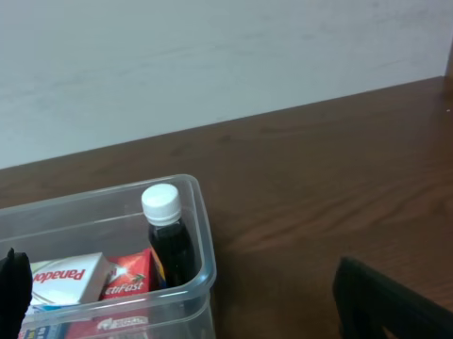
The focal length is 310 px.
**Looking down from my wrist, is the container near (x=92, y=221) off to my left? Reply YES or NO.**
YES

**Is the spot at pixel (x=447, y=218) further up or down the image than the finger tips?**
up

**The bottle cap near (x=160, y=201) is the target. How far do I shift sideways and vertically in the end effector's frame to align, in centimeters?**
left by 1.6 centimeters; down by 4.1 centimeters

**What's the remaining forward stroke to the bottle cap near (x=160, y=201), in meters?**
0.117 meters

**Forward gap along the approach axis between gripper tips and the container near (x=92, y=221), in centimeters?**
17.0 centimeters

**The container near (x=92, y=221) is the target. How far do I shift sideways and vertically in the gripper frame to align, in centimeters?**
left by 8.6 centimeters; down by 9.5 centimeters

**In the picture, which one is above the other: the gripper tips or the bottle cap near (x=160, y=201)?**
the bottle cap near (x=160, y=201)

